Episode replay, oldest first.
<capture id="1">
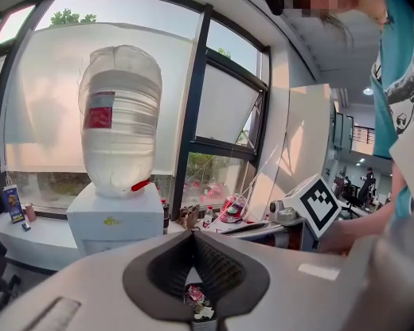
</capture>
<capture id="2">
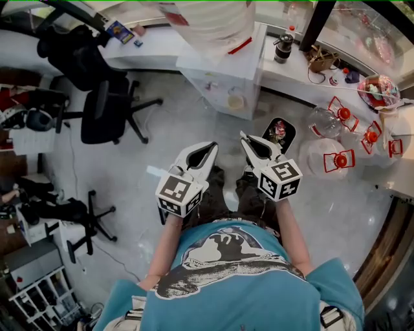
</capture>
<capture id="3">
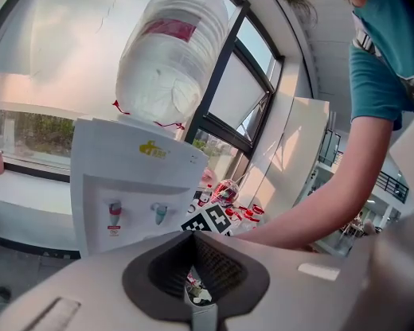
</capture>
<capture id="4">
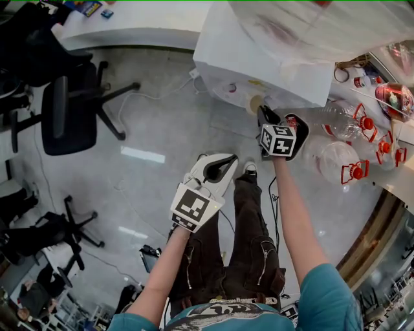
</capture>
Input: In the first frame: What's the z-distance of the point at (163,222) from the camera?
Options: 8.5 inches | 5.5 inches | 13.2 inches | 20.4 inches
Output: 13.2 inches
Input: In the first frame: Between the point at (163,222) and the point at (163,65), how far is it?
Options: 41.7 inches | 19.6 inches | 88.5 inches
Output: 41.7 inches
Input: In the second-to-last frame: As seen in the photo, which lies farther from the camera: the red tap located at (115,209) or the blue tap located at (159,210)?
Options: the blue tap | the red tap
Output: the blue tap
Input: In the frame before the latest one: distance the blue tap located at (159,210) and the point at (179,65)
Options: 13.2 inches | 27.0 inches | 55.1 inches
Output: 13.2 inches
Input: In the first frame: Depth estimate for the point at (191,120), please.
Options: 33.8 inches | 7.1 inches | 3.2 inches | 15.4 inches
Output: 33.8 inches
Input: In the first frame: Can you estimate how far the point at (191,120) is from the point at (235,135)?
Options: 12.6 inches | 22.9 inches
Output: 22.9 inches
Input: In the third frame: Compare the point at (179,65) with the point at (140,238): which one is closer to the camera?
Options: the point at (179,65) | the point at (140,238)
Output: the point at (179,65)
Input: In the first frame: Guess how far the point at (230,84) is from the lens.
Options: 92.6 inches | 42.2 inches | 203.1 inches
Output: 42.2 inches
